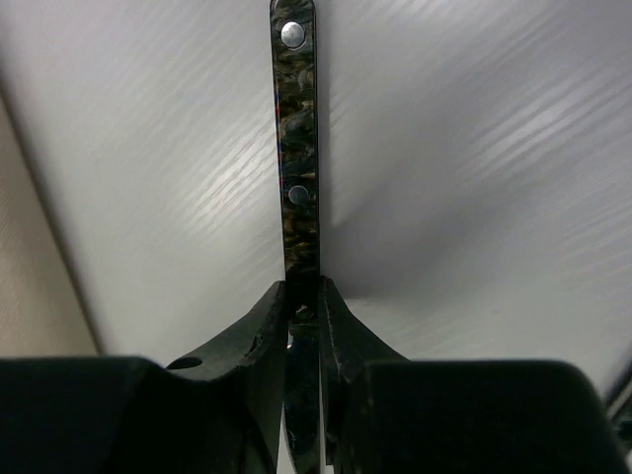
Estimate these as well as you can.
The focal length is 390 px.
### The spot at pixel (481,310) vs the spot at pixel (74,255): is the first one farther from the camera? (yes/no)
No

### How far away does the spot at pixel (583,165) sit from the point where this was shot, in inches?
About 4.3 in

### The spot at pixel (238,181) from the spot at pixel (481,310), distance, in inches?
About 3.9 in

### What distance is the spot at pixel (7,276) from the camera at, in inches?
About 6.1 in

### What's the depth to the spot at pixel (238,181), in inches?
About 5.5 in

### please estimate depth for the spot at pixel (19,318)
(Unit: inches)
About 6.3 in

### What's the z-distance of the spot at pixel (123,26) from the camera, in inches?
About 4.9 in

